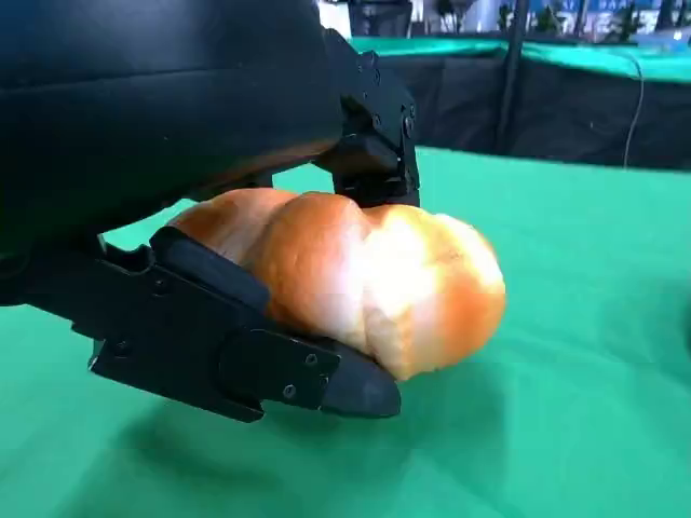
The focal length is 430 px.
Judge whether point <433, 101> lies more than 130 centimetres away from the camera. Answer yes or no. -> No
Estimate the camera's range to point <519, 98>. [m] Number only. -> 0.811
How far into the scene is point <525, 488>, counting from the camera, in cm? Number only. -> 12.8
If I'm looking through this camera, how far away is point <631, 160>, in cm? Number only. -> 80.8
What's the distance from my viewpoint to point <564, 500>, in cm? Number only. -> 12.5
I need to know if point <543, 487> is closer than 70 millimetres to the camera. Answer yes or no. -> No
